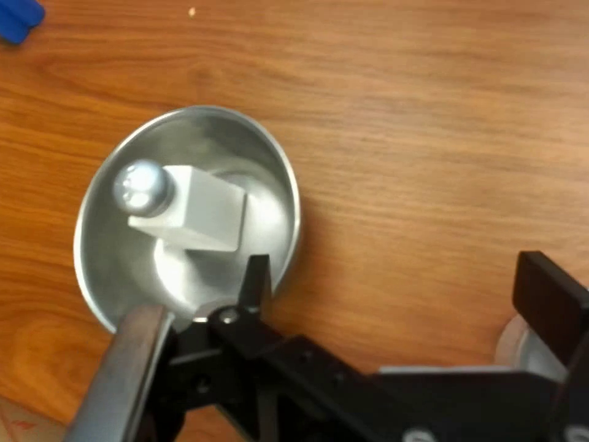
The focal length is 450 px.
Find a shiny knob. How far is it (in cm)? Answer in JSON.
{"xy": [143, 188], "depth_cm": 19.5}
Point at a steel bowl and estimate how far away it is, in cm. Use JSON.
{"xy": [135, 271], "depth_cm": 25.1}
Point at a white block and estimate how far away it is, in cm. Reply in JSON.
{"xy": [198, 224], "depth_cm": 21.5}
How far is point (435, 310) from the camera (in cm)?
22.6
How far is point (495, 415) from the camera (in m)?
0.084
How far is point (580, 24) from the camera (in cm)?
23.5
